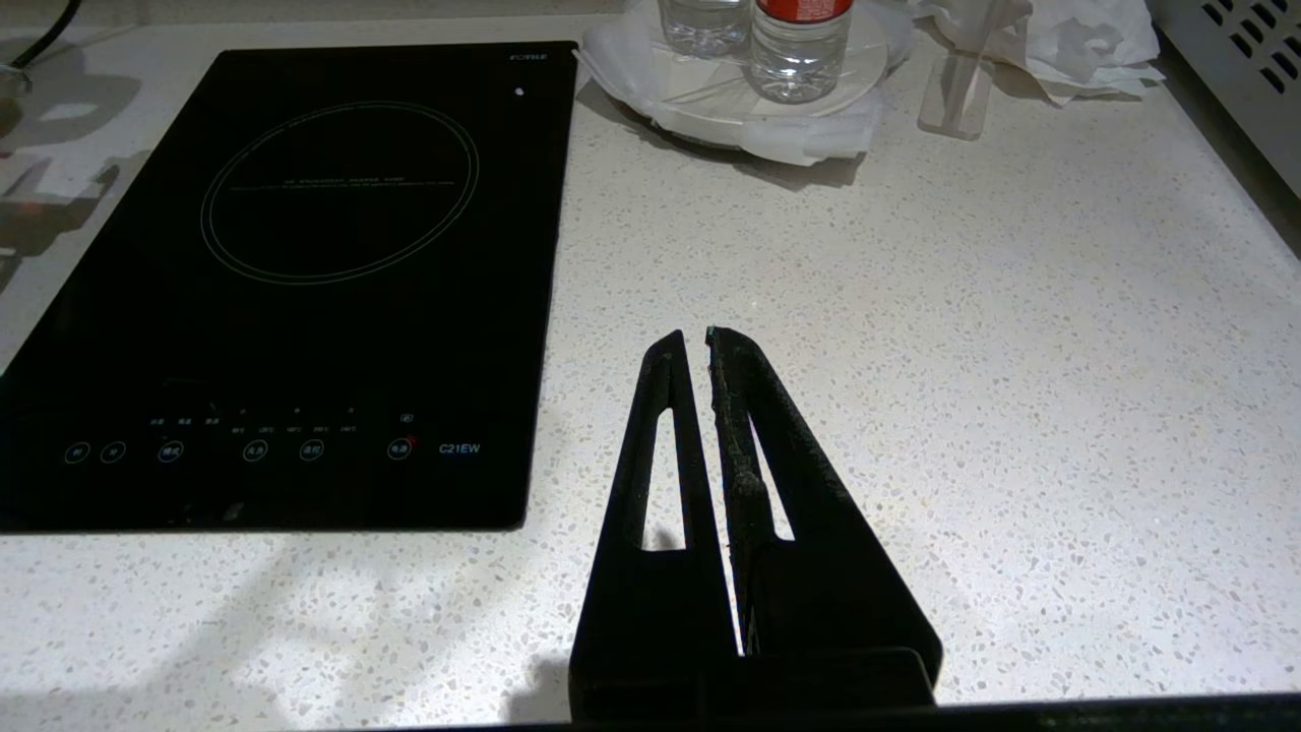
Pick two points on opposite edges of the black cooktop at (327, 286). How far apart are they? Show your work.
True span ≈ 30.3 cm
Edge pixels: (62, 289), (550, 285)
Span in the image = sqrt((550 - 62)^2 + (289 - 285)^2) = 488 px
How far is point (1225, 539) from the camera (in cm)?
30.2
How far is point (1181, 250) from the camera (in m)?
0.404
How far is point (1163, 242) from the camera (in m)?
0.408
